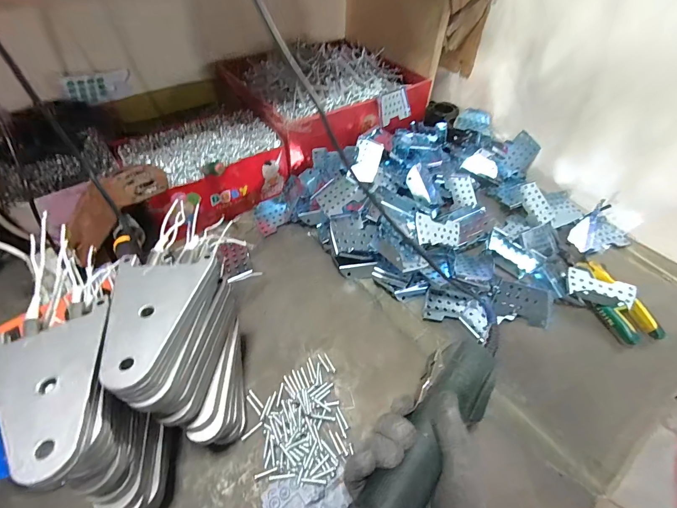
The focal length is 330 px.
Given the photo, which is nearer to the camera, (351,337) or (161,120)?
(351,337)

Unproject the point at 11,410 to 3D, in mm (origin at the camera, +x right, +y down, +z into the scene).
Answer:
(-175, 84, 176)

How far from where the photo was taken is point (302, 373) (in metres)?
0.340

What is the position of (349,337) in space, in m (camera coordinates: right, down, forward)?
(0.012, 0.094, 0.369)

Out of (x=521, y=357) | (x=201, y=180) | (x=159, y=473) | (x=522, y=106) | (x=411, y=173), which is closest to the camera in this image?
(x=159, y=473)

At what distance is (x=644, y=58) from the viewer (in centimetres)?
39.8

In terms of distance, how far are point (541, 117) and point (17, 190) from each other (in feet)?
2.421

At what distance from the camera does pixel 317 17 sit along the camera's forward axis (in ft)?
2.187

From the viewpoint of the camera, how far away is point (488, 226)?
0.460 meters

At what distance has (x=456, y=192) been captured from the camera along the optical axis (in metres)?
0.509

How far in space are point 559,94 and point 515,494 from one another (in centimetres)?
51.4

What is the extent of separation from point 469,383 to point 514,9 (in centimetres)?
52.7

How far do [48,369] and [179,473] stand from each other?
0.510 feet

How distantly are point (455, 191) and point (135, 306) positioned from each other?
1.472 feet

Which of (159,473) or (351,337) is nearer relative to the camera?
(159,473)

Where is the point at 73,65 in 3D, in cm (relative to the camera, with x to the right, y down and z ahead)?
(-38.4, -27.3, 47.7)

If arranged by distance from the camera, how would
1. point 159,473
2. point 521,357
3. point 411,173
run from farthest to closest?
1. point 411,173
2. point 521,357
3. point 159,473

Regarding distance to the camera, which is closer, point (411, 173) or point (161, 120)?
point (411, 173)

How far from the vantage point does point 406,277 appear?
15.78 inches

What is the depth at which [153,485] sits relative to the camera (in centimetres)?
24.2

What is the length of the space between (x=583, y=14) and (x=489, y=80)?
0.482 feet

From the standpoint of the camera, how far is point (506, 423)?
0.312 metres

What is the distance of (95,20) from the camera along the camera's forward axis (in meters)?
0.471
